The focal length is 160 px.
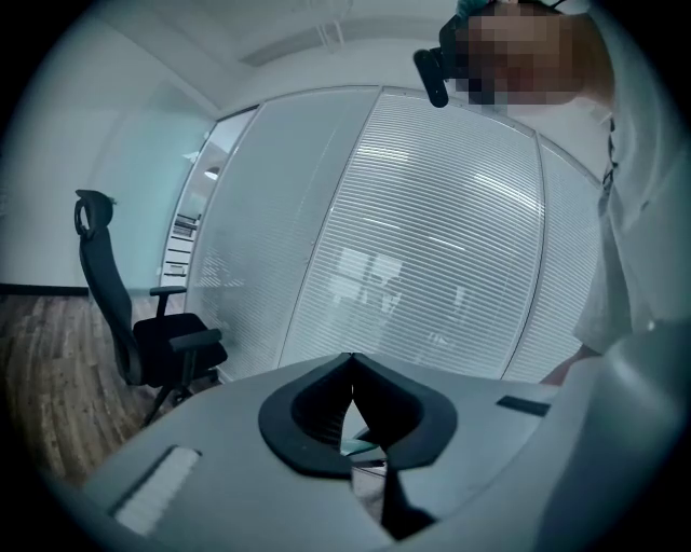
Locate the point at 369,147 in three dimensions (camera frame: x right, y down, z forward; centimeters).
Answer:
(12.8, -70.5, 76.1)

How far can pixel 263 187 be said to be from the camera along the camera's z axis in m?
0.932

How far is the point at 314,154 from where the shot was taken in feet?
2.780

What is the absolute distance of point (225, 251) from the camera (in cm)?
99.4

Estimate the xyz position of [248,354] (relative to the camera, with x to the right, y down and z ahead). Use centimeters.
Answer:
(-62.9, 51.6, 89.8)

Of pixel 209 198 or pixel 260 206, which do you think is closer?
pixel 260 206

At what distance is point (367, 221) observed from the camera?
743 millimetres

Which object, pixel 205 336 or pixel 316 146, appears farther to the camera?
pixel 316 146

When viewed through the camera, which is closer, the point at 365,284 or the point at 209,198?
the point at 365,284

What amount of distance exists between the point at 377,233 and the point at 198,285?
56.71 inches

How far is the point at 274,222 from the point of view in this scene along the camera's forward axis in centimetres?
88.5

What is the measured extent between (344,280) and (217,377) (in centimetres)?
130.2

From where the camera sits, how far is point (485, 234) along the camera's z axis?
598mm

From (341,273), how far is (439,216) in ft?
1.727

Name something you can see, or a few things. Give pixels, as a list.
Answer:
- blind-covered glass wall (432, 238)
- office chair (146, 325)

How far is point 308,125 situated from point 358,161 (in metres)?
0.550

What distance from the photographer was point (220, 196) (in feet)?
3.469

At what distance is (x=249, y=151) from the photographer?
1.013m
